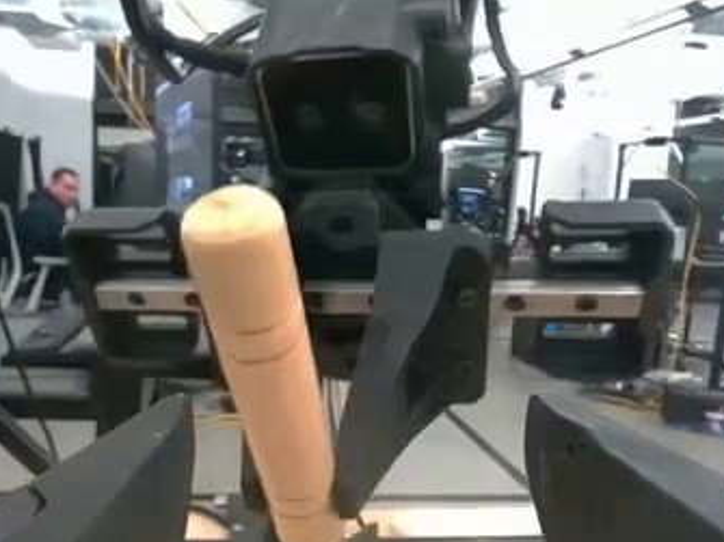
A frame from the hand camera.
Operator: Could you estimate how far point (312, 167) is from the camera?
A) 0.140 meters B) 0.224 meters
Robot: B) 0.224 meters
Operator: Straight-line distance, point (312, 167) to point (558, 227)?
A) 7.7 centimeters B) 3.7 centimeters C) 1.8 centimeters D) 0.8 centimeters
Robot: A) 7.7 centimeters
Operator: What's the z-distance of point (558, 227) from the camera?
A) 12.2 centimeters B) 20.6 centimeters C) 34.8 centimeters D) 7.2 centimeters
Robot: B) 20.6 centimeters
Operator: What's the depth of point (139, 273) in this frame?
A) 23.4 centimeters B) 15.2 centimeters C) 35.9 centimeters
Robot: A) 23.4 centimeters
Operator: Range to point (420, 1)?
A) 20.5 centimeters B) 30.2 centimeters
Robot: A) 20.5 centimeters
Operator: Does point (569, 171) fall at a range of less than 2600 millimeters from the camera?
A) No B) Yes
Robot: A) No
